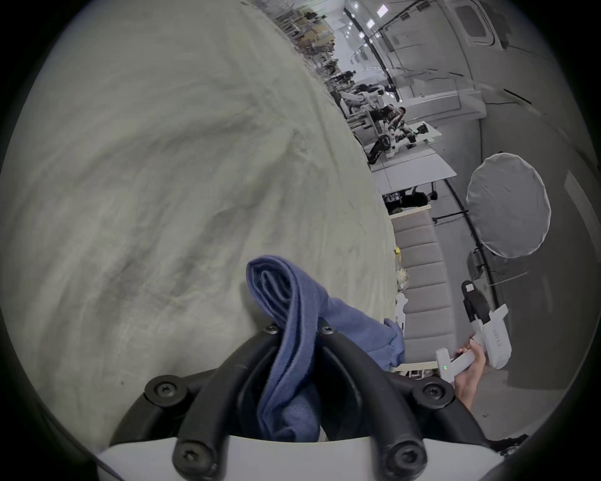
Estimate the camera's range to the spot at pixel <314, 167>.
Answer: About 24.4 cm.
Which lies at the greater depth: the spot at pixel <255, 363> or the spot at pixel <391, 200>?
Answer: The spot at pixel <391, 200>.
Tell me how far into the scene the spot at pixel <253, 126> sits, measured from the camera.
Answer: About 14.6 cm.
